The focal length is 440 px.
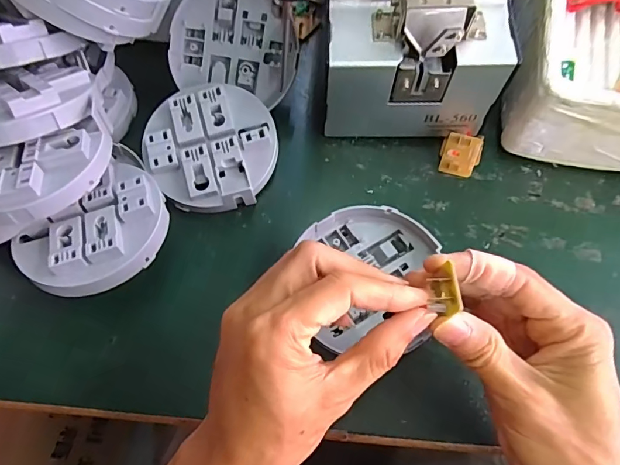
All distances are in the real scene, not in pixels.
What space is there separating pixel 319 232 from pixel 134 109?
0.654 feet

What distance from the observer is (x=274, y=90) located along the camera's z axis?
14.65 inches

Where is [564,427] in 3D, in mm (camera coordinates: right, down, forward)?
(114, 89, 202)

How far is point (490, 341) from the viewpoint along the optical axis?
0.215 metres

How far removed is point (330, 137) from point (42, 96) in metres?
0.208

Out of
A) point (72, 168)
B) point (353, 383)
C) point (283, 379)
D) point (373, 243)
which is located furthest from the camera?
point (373, 243)

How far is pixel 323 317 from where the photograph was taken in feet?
0.624

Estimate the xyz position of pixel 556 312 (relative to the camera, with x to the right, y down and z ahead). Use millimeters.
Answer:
(116, 38, 216)

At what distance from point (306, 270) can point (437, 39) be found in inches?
7.55

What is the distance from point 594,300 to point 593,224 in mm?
60

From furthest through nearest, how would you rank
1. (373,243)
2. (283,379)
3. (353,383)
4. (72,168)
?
(373,243) → (72,168) → (353,383) → (283,379)

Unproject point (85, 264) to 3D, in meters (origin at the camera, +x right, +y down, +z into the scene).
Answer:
(-0.141, 0.020, 0.264)

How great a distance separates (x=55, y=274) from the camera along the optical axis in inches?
10.30

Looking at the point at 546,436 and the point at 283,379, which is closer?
the point at 283,379

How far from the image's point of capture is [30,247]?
281 millimetres

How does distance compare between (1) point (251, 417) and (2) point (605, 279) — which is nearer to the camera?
(1) point (251, 417)

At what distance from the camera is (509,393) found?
20.9cm

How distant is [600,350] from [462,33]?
0.675ft

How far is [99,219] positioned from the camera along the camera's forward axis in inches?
11.04

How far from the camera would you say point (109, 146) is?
294 mm

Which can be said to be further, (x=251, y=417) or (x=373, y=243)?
(x=373, y=243)

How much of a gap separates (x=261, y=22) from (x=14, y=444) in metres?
0.602

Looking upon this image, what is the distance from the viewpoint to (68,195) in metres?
0.268
